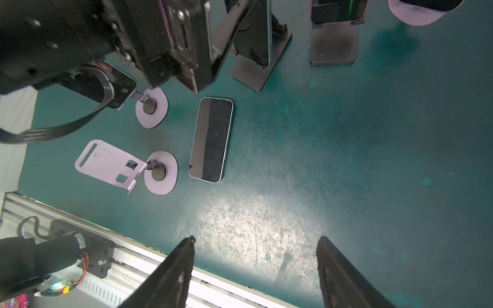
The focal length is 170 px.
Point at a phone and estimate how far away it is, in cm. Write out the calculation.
Pixel: (214, 117)
Edge pixels: (204, 180), (217, 98)
Size in the image = √((217 − 204)² + (180 − 98)²) = 83 px
Actual size ≈ 14.8 cm
Depth = focal length × actual size / size in the image = 170 × 14.8 / 83 = 30.3 cm
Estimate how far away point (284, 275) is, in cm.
28.0
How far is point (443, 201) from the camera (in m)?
0.234
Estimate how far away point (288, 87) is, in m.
0.303
